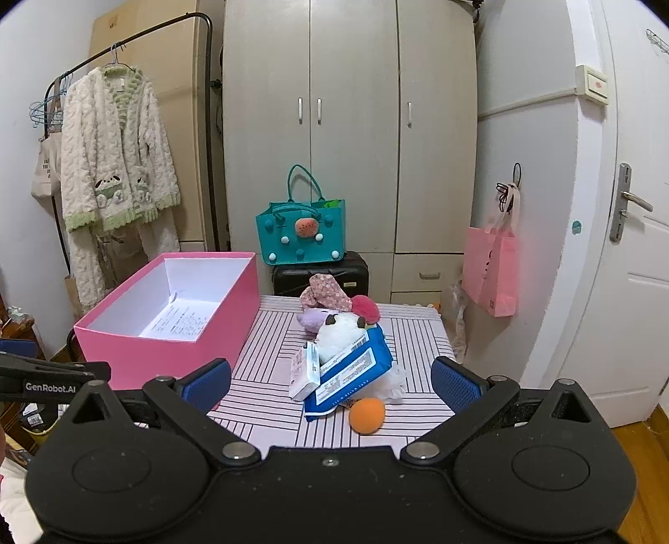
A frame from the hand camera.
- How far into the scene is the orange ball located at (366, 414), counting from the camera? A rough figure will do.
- 318 mm.
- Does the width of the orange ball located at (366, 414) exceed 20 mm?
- Yes.
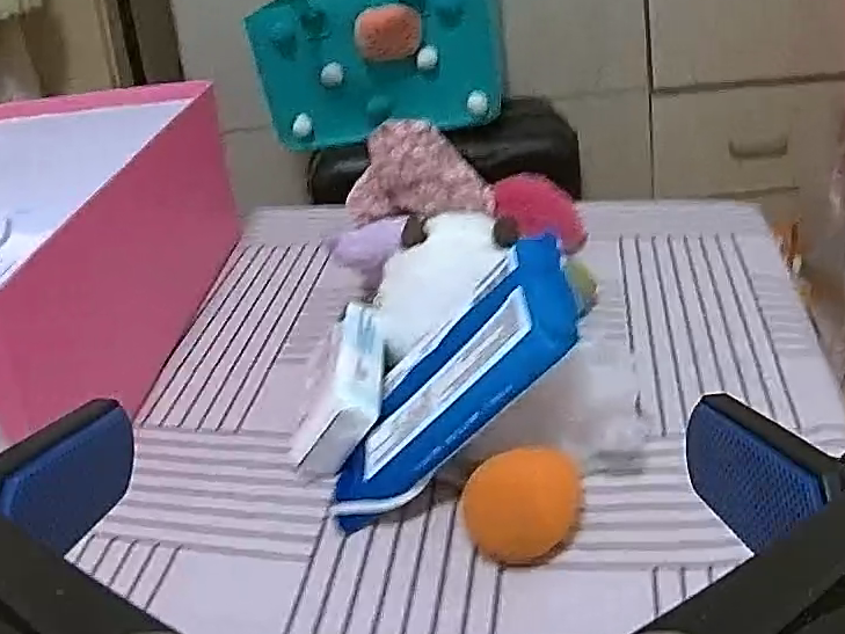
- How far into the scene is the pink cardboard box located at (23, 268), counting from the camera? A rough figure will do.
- 307 mm.
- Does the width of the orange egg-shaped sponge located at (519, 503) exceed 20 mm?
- Yes.
